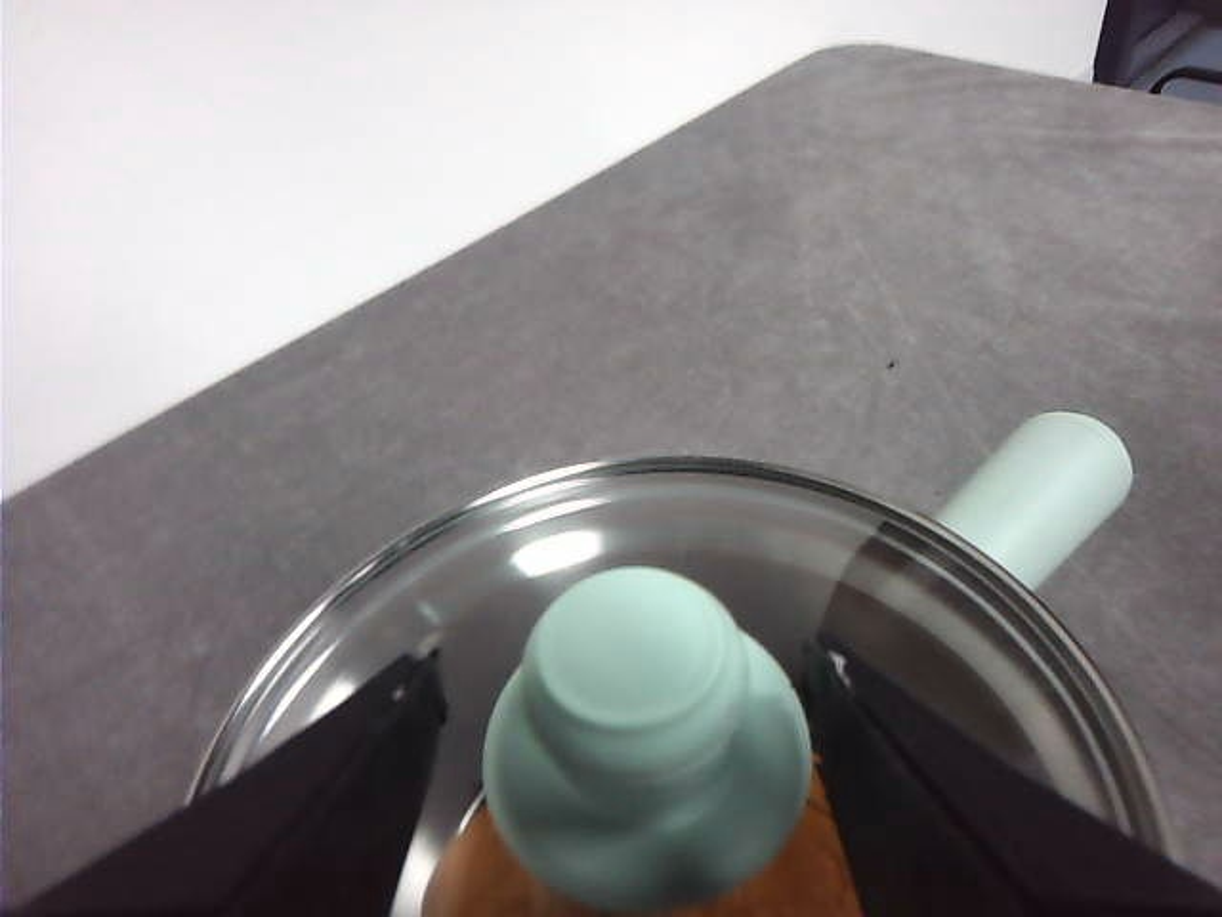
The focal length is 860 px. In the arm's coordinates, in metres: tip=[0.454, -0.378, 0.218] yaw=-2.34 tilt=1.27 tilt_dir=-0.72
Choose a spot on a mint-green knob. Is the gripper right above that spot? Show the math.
Mint-green knob: at (642, 736)
Spot straight below the gripper: (632, 668)
Gap right in the picture ~ 0.002 m
Gap up in the picture ~ -0.013 m
Picture right, in the arm's axes = (cos(yaw), sin(yaw)) = (cos(-2.34), sin(-2.34)) = (-0.696, -0.718)
Picture up, in the arm's axes = (-sin(yaw), cos(yaw)) = (0.718, -0.696)
Move = gap right * picture right + gap up * picture up = 0.002 * (-0.696, -0.718) + (-0.013) * (0.718, -0.696) = (-0.011, 0.008) m
New position = tip + move = (0.454, -0.378) + (-0.011, 0.008) = (0.443, -0.370) m
Distance to move = sqrt((-0.011)**2 + 0.008**2) = 0.014 m
Lined up (within 0.02 m)? 0.014 < 0.02, so yes
